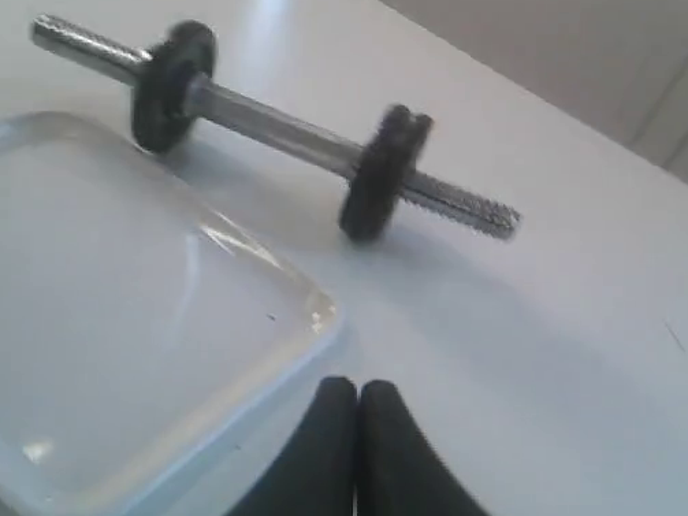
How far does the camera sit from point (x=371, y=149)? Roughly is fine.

38cm or so.

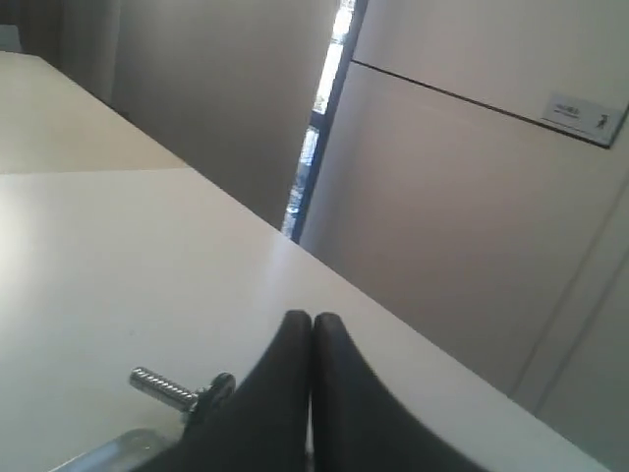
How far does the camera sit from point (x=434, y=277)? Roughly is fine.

121cm or so.

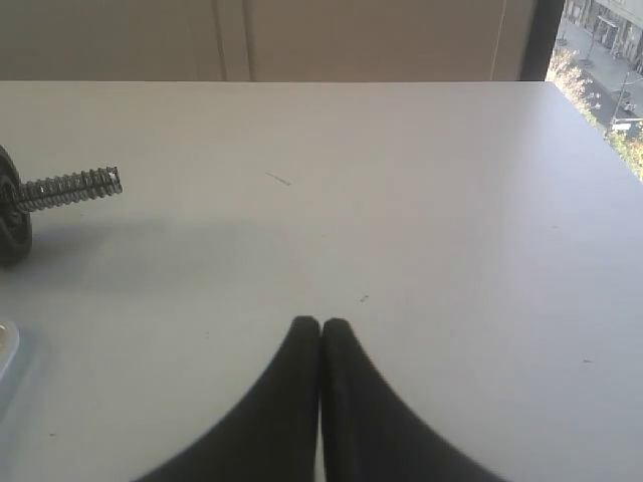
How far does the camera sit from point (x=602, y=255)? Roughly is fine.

35cm or so.

